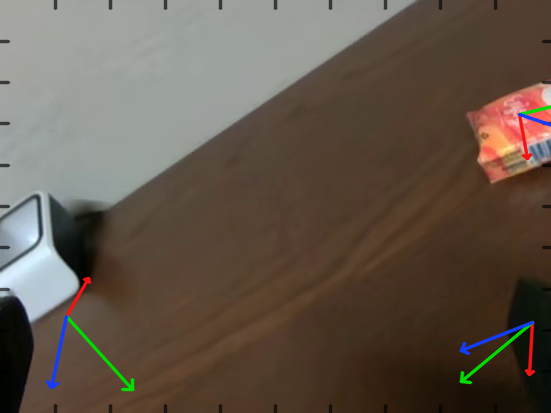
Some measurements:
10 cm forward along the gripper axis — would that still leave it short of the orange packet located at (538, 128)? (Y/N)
Y.
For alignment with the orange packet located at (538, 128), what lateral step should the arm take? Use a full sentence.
The arm's lateral step to align the jaws with the orange packet located at (538, 128) is 17.2 cm to the right.
